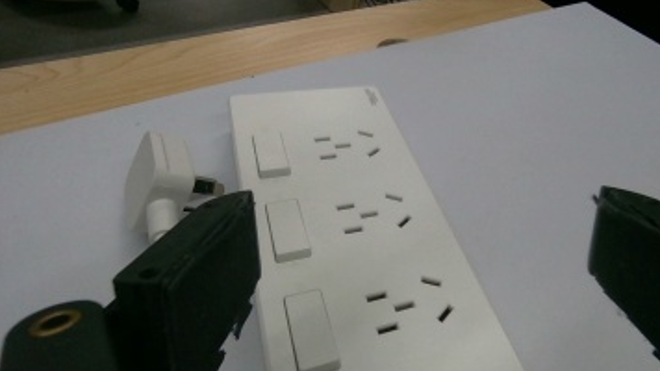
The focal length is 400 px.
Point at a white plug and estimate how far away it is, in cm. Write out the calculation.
Location: (162, 180)
Edge pixels: (125, 217), (189, 158)
Size in pixels = sqrt((189 - 125)**2 + (217 - 158)**2) = 87 px
Physical size ~ 3.8 cm
Distance = focal length * physical size / size in pixels = 400 * 3.8 / 87 = 17.5 cm
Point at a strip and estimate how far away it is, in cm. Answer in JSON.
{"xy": [360, 242], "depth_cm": 16.7}
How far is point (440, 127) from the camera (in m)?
0.266
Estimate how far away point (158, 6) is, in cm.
154.7
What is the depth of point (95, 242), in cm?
17.5
